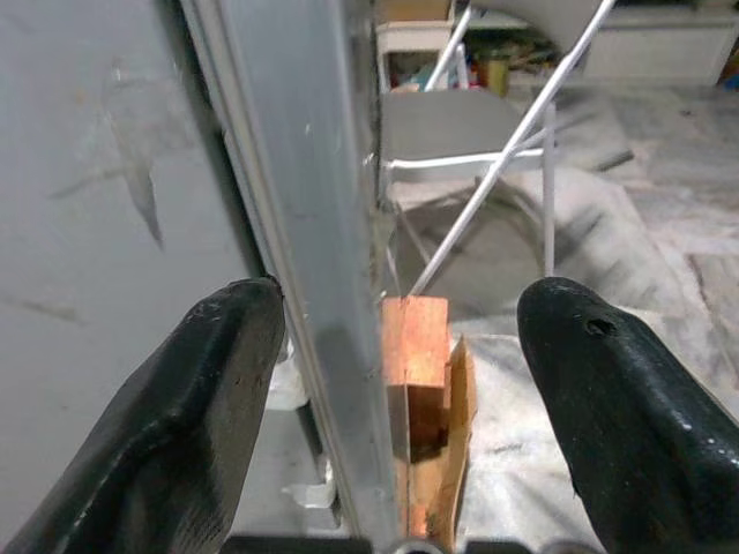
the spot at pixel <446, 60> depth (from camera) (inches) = 43.0
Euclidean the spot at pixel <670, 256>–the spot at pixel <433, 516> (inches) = 35.4
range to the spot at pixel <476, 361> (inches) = 39.2
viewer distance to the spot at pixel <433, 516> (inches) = 30.3
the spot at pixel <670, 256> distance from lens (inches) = 47.0
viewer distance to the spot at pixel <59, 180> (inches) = 5.5
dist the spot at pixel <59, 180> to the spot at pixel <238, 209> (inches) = 2.0
